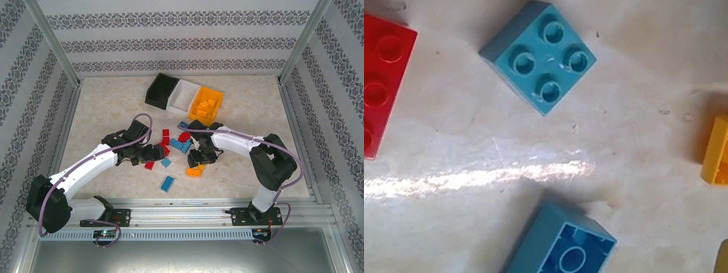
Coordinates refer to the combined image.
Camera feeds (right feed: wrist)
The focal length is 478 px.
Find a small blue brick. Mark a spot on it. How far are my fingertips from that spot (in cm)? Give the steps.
Where the fingertips would meet: pixel (528, 259), depth ≈ 9.4 cm
Small blue brick: pixel (538, 56), depth ≈ 18.1 cm
Ahead = object depth - fingertip depth = 18.1 - 9.4 = 8.7 cm
Right of the fingertips ≈ 0.5 cm
Down from the fingertips ≈ -4.5 cm
Distance = sqrt(ahead^2 + right^2 + down^2) = sqrt(8.7^2 + 0.5^2 + (-4.5)^2) = 9.8 cm
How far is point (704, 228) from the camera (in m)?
0.267
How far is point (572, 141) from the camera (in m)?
0.219
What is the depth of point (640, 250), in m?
0.252
